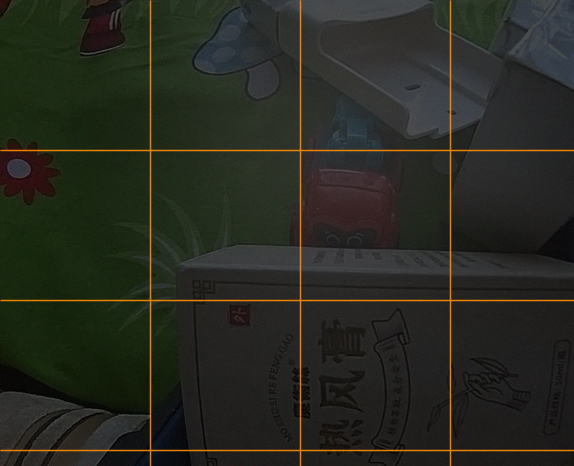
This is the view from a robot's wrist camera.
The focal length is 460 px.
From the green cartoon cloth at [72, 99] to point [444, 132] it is 17 cm.
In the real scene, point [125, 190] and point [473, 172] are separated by 13 cm, point to point.
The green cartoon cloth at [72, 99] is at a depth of 19 cm.
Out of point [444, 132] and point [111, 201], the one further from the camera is point [111, 201].
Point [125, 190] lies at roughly 18 cm from the camera.
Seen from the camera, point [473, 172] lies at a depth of 12 cm.
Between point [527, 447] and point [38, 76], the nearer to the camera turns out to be point [527, 447].
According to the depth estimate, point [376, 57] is 17 cm from the camera.
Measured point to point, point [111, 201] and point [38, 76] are 9 cm apart.
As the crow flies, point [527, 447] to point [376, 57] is 15 cm.
